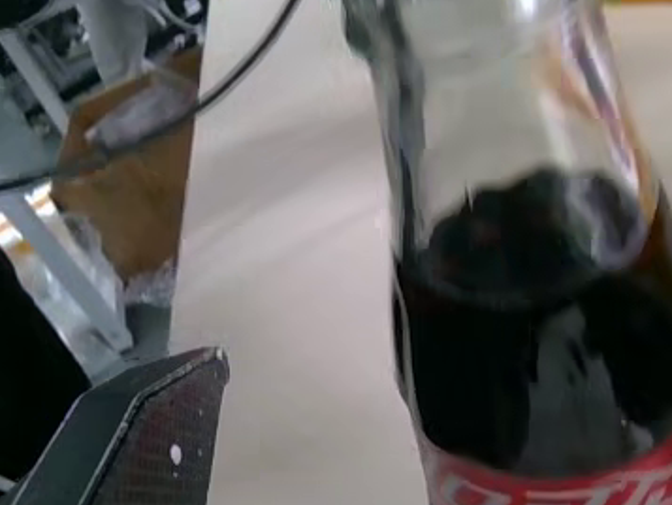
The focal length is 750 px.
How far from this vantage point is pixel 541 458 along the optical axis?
0.321 ft

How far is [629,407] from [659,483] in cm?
1.5

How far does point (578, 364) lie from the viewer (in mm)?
92

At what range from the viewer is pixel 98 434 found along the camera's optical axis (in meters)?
0.07

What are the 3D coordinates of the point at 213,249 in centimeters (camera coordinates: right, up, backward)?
(-5.9, 0.1, -37.1)

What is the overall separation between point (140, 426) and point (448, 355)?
45mm

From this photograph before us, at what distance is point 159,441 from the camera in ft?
0.25

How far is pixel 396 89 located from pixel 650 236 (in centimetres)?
3.7

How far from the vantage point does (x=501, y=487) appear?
0.10 m

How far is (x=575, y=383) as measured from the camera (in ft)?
0.30

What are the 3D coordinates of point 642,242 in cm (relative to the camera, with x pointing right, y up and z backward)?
(3.8, 0.1, -9.0)

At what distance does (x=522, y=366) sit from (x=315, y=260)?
241mm

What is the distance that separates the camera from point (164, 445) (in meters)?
0.08

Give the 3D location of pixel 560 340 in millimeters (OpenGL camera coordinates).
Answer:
(28, -11, -91)

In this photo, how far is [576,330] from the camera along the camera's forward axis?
0.297 feet

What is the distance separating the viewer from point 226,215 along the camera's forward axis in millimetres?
391
